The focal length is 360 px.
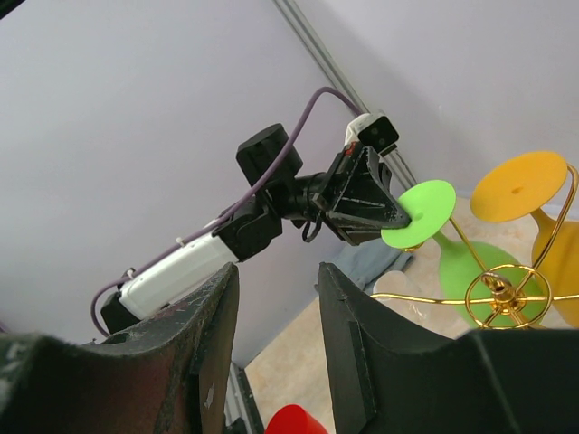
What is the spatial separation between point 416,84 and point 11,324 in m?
1.056

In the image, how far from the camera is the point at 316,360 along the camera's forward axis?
2.599 ft

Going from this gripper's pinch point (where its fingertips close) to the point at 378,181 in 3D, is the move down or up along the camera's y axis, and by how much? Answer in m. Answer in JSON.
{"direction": "up", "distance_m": 0.060}

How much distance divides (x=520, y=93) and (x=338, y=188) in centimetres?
39.5

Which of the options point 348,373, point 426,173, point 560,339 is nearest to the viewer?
point 560,339

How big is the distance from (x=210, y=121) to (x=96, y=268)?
450 millimetres

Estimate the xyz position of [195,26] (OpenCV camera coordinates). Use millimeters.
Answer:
(-213, -439, 798)

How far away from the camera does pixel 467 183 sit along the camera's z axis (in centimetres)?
84.7

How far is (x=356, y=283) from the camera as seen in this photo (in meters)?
0.830

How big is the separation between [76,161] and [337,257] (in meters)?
0.686

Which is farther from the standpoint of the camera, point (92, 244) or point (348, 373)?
point (92, 244)

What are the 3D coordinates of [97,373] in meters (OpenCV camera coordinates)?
(-0.023, 0.018, 0.041)

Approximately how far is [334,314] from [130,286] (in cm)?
45.8

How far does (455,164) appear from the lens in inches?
32.62

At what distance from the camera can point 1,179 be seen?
0.749m

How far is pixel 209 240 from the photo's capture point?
1.530ft

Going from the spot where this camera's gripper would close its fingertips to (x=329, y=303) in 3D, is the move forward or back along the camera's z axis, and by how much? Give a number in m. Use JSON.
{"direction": "back", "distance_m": 0.037}

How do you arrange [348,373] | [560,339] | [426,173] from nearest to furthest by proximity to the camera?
[560,339]
[348,373]
[426,173]

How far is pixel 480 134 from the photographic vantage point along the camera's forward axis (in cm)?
69.2

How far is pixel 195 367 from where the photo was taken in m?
0.073

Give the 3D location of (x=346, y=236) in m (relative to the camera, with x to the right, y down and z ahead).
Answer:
(0.062, 0.018, 0.387)

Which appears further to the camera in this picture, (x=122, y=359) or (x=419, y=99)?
(x=419, y=99)

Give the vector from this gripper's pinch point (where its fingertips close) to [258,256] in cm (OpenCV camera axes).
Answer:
(-8.1, 7.9, 82.2)

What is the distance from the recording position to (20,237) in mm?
783

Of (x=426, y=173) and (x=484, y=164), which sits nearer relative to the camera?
(x=484, y=164)

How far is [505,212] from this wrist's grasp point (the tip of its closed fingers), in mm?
216

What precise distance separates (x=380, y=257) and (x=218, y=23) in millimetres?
667
